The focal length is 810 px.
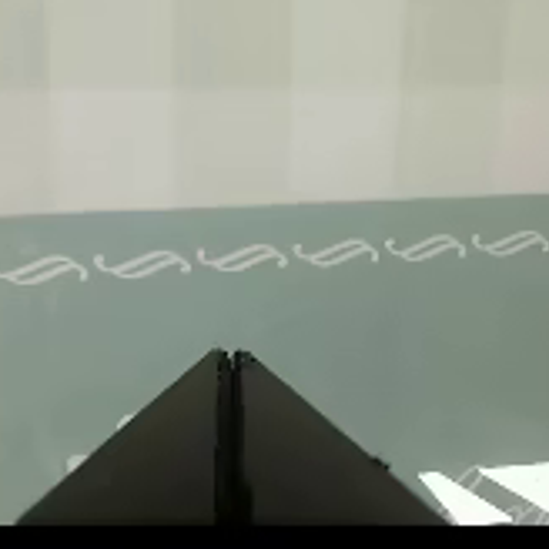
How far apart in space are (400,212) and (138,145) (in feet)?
0.324

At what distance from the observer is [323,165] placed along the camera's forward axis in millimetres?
285

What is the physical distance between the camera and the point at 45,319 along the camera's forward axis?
0.274 m

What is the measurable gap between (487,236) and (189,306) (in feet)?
0.383

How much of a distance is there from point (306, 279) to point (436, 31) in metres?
0.099

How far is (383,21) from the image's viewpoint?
27.6cm

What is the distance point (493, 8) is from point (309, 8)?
6.8 centimetres

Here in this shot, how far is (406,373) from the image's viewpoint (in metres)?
0.317

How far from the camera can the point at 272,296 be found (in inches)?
11.58

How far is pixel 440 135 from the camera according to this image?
0.294 metres

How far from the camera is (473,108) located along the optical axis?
0.965ft

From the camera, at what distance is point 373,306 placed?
306 millimetres

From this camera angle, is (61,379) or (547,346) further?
(547,346)

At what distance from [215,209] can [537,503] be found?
0.193m

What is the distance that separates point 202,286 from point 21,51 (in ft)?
0.325

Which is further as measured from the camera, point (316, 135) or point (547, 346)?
point (547, 346)

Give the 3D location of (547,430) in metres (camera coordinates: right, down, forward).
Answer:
(0.114, 0.065, 0.342)

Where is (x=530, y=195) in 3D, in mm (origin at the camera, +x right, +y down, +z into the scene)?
(98, -30, 310)

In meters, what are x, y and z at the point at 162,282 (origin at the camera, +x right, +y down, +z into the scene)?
(-0.039, 0.003, 0.282)

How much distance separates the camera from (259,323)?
0.969ft
